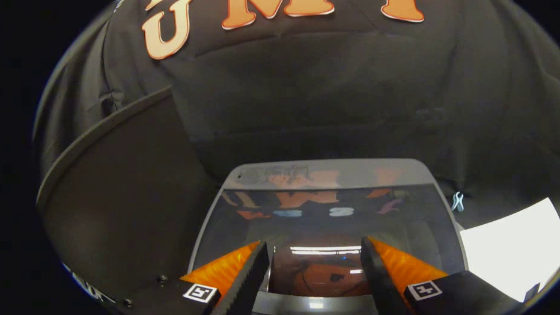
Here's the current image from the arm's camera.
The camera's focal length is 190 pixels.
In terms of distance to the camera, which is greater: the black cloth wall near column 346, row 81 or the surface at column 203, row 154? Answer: The surface at column 203, row 154
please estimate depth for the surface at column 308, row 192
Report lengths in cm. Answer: 30.6cm
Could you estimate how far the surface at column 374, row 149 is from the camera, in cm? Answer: 77.2cm
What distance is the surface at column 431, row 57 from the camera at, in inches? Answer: 18.4in
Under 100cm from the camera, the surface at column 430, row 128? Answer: Yes
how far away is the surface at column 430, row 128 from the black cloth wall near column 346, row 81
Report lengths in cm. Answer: 46.6cm
